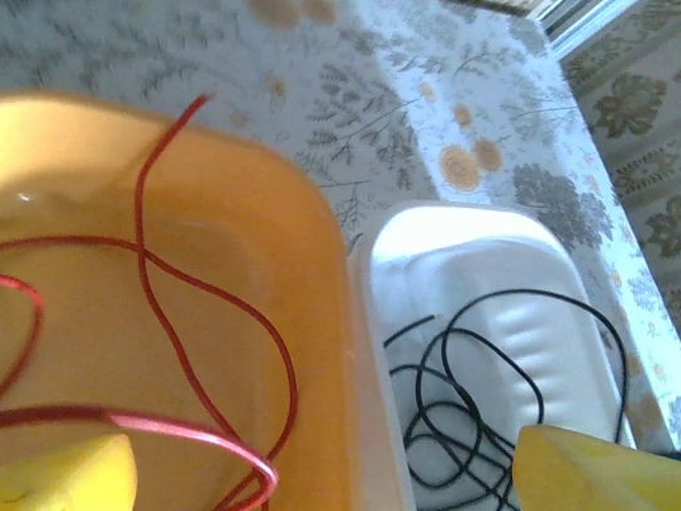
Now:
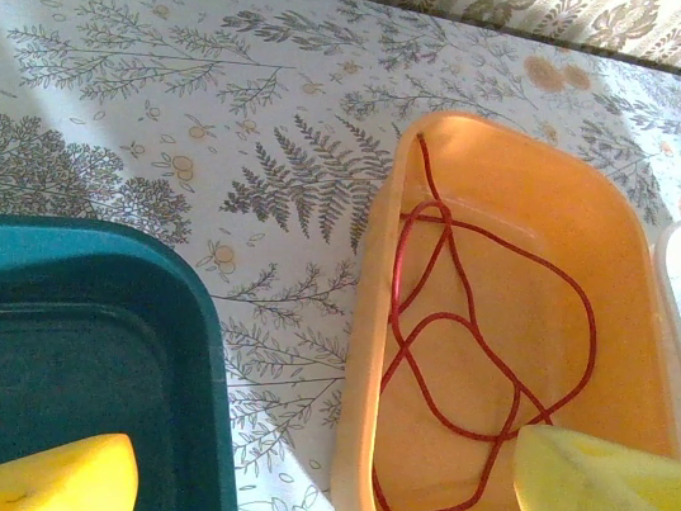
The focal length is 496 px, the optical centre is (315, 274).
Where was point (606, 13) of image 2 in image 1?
out of view
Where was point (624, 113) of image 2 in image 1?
[377, 52]
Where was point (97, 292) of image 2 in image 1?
out of view
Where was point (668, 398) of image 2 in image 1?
[355, 468]
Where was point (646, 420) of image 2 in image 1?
[334, 496]
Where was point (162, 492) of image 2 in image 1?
out of view
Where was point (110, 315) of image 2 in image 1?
out of view
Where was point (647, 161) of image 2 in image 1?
[404, 110]
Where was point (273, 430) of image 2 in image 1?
out of view
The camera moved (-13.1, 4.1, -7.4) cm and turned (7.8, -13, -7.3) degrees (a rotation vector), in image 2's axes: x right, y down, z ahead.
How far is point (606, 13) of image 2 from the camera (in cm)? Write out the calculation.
In image 1: out of view, so can't triangulate
Depth by eye ≈ 45.0 cm
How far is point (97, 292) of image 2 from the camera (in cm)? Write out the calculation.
In image 1: out of view, so can't triangulate
Depth by eye ≈ 21.8 cm
